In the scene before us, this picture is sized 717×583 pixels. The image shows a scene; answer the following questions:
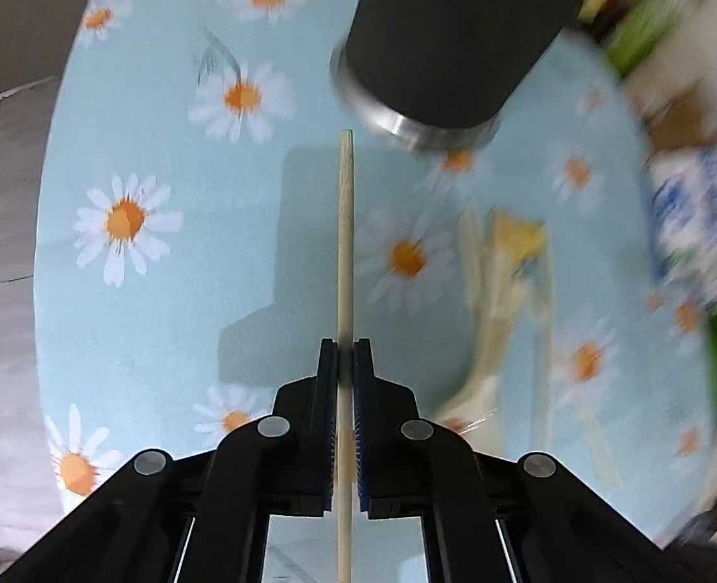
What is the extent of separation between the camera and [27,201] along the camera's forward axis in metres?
0.931

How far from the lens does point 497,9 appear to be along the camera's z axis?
133mm

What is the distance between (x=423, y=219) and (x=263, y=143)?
99 mm

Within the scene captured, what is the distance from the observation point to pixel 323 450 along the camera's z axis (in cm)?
7.9

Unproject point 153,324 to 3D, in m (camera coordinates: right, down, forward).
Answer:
(-0.096, 0.017, 0.169)

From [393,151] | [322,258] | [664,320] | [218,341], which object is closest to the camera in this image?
[218,341]

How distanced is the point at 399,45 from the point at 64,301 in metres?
0.219

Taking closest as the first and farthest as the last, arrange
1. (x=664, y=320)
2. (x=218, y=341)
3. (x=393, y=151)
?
(x=218, y=341)
(x=393, y=151)
(x=664, y=320)

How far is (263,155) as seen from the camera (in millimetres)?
202

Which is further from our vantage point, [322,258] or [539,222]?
[539,222]

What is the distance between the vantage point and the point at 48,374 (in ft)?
0.489

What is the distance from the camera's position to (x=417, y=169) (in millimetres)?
222

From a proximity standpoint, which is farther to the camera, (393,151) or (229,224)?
(393,151)

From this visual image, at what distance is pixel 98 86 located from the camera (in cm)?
18.7

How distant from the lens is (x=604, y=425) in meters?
0.212

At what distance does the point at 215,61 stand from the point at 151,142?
7.2 centimetres

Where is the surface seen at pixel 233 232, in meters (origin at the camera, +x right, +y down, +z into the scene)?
(-0.062, -0.029, 0.188)

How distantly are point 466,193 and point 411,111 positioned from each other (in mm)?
59

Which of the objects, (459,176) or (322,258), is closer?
(322,258)

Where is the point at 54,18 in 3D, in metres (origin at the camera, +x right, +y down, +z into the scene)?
(-1.020, -0.878, 0.773)

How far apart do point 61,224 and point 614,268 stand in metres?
0.352

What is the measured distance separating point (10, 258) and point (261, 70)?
1.228 meters

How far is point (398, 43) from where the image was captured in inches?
6.97
